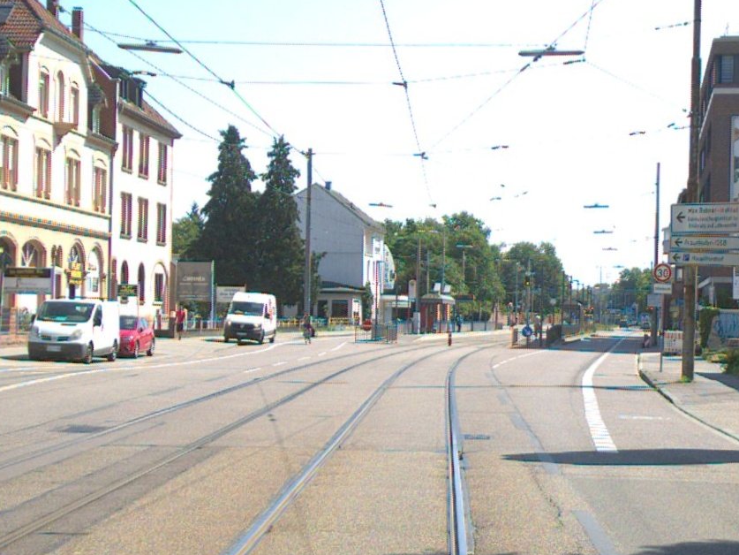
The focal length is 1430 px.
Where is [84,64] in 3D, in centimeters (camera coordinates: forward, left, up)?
(6952, 1345, 962)

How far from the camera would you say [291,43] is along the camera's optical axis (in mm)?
37907

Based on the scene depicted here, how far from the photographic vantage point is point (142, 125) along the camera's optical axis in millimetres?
79574

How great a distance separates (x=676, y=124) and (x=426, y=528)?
2969cm

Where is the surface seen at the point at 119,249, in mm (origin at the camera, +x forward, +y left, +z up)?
(75804, 12912, 1336)

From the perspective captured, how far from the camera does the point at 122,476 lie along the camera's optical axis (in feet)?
43.5

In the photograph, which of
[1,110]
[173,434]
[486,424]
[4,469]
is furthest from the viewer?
[1,110]

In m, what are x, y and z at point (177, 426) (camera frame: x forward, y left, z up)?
(19.20, 2.54, -1.89)

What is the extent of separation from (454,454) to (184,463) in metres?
3.32

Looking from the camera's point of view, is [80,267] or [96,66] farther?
[96,66]

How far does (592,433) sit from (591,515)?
8.11 metres

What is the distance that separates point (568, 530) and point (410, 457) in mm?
5406

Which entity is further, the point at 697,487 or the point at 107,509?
the point at 697,487

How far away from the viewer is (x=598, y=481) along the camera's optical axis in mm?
13466

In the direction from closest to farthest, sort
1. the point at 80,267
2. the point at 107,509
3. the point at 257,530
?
the point at 257,530
the point at 107,509
the point at 80,267

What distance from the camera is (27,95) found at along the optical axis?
6260 cm

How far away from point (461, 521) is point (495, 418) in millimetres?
11206

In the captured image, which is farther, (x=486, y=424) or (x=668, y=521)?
(x=486, y=424)

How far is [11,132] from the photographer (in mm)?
60574

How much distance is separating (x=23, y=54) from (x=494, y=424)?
4660 centimetres

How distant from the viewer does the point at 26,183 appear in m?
62.3

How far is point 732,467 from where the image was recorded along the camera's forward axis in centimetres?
1484

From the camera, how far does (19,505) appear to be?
11.1 meters
